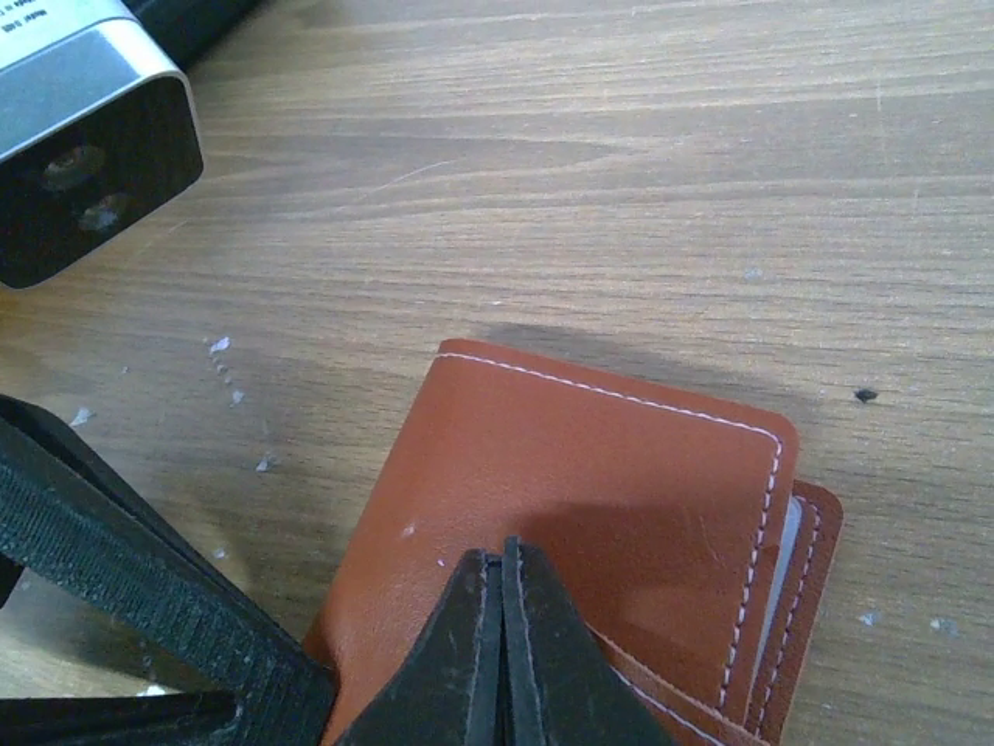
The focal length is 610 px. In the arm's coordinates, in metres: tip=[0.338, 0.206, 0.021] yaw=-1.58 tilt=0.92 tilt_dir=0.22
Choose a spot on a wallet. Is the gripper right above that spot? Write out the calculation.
Wallet: pixel (674, 521)
Going straight down, the gripper lands at: (535, 595)
Error right in the picture ≈ 0.027 m
Error up in the picture ≈ 0.010 m
Picture right, in the arm's axes = (cos(yaw), sin(yaw)) = (cos(-1.58), sin(-1.58)) = (-0.009, -1.000)
Picture up, in the arm's axes = (-sin(yaw), cos(yaw)) = (1.000, -0.009)
Move = error right · picture right + error up · picture up = 0.027 · (-0.009, -1.000) + 0.010 · (1.000, -0.009) = (0.010, -0.027) m
Goal = tip + move = (0.338, 0.206) + (0.010, -0.027) = (0.348, 0.179) m
Distance to move = √(0.010² + (-0.027)²) = 0.029 m
Lined up (within 0.02 m)? 0.029 ≥ 0.02, so no
